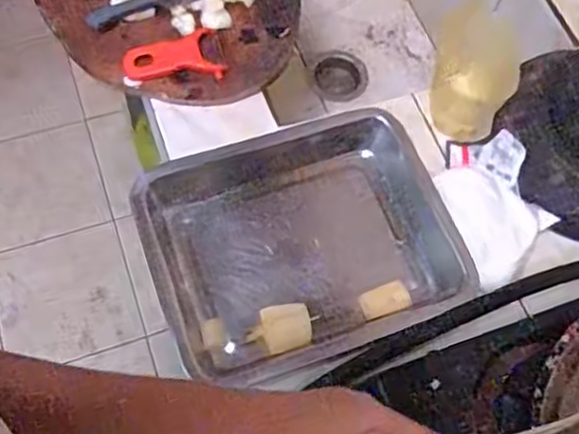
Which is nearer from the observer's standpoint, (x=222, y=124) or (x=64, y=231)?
(x=222, y=124)

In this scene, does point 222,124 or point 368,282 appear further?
point 222,124

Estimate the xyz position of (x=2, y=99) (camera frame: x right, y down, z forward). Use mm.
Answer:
(-691, -281, 1562)

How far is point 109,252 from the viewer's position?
1.453 meters

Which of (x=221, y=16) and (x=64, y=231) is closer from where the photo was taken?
(x=221, y=16)

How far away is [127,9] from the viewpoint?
74.2 cm

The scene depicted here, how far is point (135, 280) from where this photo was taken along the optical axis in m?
1.423

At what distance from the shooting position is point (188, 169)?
0.682m

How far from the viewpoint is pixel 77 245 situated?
145.6cm

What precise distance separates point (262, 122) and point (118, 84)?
167 millimetres

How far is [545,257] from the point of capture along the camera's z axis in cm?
70.4

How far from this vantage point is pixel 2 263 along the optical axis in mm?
1435

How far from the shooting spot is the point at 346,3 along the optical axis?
1172 mm

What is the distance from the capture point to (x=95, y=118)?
1.542m

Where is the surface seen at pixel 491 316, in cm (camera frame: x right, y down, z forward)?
(18.5, 9.1, 60.2)

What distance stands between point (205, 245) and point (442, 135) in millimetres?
298

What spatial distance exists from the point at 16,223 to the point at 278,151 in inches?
38.76

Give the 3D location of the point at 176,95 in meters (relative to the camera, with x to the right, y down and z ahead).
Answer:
(-0.127, -0.137, 0.733)

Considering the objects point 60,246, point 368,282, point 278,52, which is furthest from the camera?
point 60,246

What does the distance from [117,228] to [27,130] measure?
1.107ft

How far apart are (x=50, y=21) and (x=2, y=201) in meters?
0.868

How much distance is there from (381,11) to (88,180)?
77.7cm

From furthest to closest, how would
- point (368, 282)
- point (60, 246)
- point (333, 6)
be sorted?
point (60, 246) → point (333, 6) → point (368, 282)
